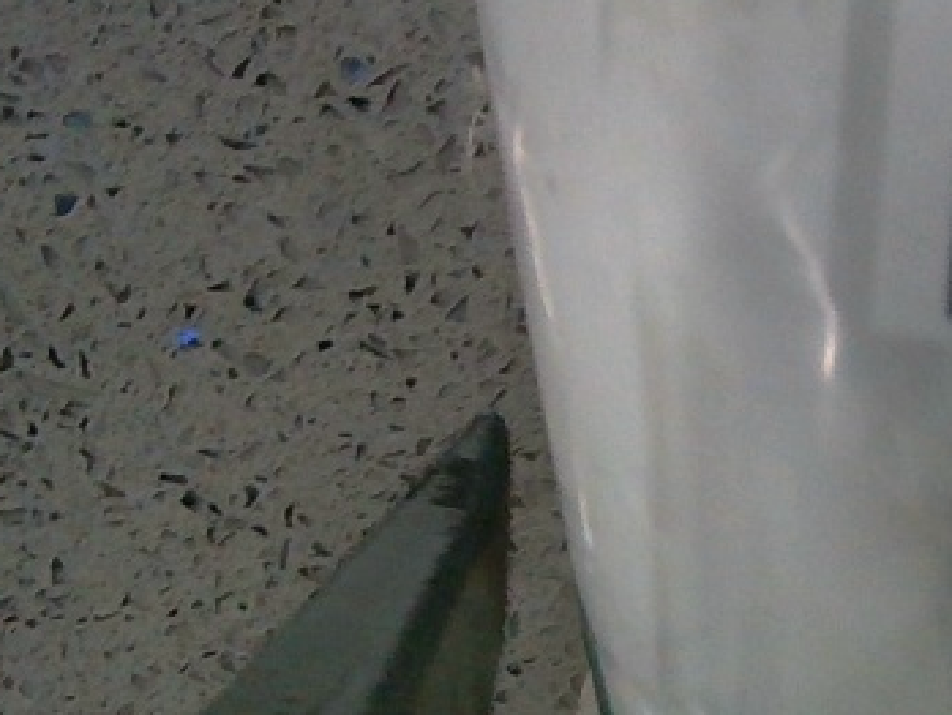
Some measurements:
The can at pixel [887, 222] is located 5 cm from the end effector's fingertips.
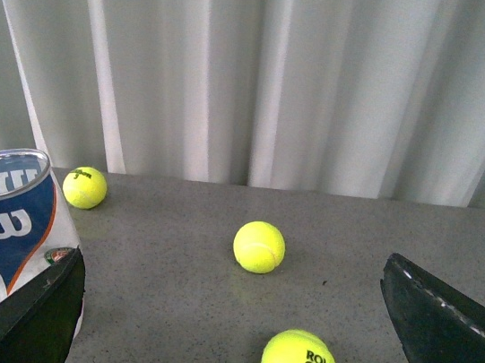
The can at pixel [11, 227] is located 23 cm from the end effector's fingertips.
